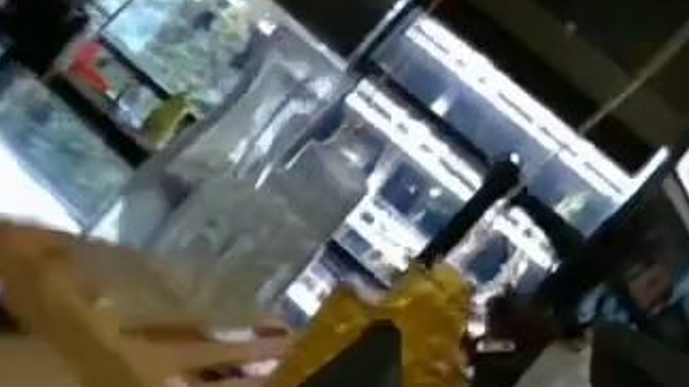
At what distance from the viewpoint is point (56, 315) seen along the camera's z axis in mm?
276

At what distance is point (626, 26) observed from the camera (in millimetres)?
3391

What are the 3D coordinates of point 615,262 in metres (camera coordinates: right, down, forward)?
(0.520, 0.132, 1.263)

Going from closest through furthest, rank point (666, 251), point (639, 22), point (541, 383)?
1. point (541, 383)
2. point (666, 251)
3. point (639, 22)

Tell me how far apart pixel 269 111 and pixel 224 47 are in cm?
354.5

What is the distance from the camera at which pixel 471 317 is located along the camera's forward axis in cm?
29.3

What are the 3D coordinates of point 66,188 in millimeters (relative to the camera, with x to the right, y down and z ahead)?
(-1346, -21, 3571)

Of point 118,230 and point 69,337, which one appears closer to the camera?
point 69,337

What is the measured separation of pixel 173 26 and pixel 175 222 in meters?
3.676

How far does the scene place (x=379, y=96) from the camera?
140.89 inches

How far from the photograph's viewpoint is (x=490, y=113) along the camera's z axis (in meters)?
3.505

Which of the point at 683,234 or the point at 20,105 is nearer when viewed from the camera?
the point at 683,234

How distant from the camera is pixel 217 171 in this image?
34.9 centimetres

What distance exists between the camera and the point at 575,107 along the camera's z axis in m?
3.415

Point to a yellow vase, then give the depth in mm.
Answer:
(430, 317), 270 mm

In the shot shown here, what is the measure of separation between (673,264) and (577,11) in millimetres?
2435

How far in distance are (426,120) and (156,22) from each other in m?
1.539

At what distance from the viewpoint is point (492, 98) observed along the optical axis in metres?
3.510
